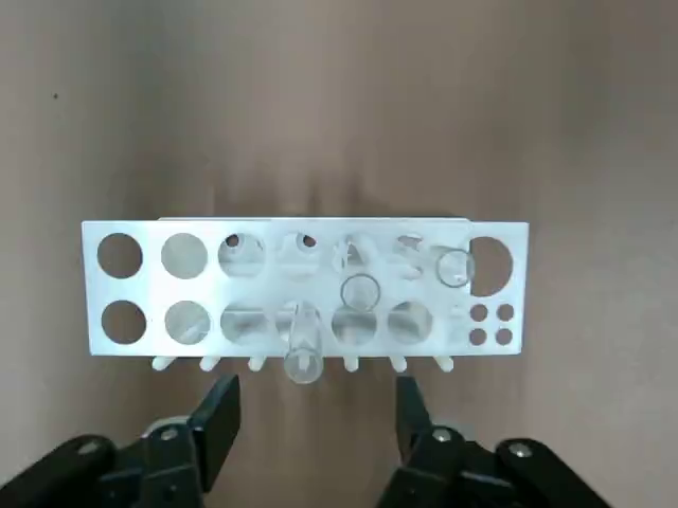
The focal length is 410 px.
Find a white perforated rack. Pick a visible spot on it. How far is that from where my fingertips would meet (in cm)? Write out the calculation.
Where the fingertips would meet: pixel (319, 393), depth ≈ 15.6 cm
White perforated rack: pixel (255, 288), depth ≈ 20.4 cm
Ahead = object depth - fingertip depth = 20.4 - 15.6 = 4.8 cm
Right of the fingertips ≈ -3.4 cm
Down from the fingertips ≈ -3.6 cm
Straight-line distance = √(ahead² + right² + down²) = √(4.8² + (-3.4)² + (-3.6)²) = 6.9 cm
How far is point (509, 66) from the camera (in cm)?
28.5
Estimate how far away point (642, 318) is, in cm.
31.0
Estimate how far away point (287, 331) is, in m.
0.208
